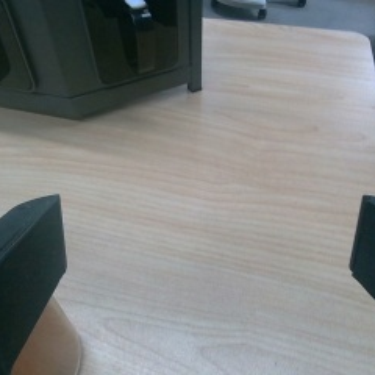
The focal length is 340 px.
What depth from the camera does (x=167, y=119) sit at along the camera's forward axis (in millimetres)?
366

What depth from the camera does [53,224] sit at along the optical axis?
0.089m

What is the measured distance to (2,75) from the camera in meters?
0.339

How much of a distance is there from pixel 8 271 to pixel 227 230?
0.210 metres

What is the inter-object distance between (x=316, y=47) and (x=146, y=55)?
0.278 m

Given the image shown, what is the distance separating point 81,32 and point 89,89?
0.188ft

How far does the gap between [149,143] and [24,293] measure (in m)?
0.274

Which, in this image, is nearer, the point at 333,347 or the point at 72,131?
the point at 333,347

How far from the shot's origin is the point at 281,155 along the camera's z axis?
1.067 feet

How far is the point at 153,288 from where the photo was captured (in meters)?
0.232

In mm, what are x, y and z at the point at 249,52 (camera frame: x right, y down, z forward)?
(85, -187, 471)

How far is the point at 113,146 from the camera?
337 mm

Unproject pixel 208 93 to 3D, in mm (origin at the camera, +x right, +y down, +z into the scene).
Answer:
(24, -111, 400)

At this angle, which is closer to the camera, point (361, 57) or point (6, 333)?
point (6, 333)

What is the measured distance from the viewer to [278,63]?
0.449 meters

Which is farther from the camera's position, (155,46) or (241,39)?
(241,39)

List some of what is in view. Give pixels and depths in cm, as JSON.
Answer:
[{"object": "jar", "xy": [41, 344], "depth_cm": 15.1}]

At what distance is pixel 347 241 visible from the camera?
25.8cm
